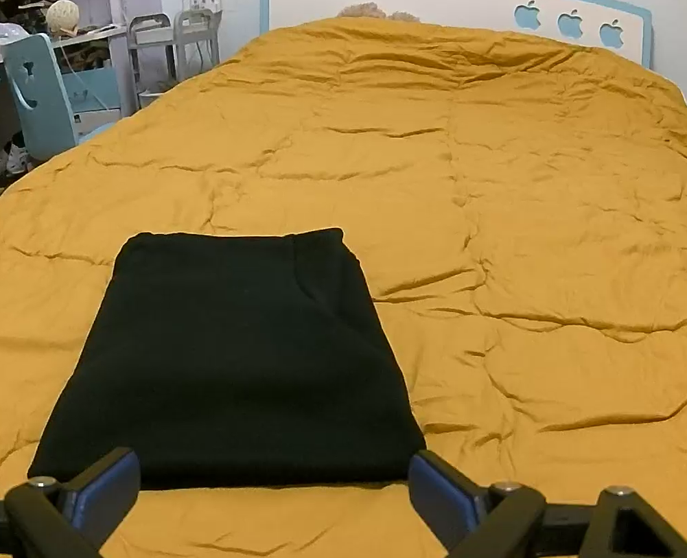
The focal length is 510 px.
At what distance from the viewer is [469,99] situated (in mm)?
1456

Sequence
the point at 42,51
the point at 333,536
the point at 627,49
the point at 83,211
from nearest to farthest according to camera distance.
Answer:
1. the point at 333,536
2. the point at 83,211
3. the point at 42,51
4. the point at 627,49

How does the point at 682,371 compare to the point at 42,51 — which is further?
the point at 42,51

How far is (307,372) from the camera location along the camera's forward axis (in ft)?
1.219

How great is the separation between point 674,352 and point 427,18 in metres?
1.744

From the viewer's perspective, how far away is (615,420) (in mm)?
396

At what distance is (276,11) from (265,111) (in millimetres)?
987

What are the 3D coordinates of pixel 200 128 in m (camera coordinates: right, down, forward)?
(-0.308, -0.341, 1.075)

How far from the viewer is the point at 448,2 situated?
178.1cm

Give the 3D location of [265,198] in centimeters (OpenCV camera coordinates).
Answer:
(-11.3, -12.1, 75.4)

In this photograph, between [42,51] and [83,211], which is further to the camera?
[42,51]

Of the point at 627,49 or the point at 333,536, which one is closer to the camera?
the point at 333,536

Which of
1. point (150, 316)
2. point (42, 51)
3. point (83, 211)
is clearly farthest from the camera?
point (42, 51)

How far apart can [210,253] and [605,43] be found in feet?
6.198

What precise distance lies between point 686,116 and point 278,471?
180.1cm

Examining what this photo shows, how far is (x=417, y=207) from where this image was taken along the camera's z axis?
0.737 meters

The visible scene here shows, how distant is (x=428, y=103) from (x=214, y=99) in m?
0.586

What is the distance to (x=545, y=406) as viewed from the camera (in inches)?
15.99

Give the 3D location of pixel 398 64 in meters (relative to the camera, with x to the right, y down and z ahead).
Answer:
(0.191, -0.697, 1.560)

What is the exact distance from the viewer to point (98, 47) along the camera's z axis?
1.826 m

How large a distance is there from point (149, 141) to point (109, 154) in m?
0.095

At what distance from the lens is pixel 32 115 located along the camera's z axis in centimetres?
127.0

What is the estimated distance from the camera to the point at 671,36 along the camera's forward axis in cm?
161.4
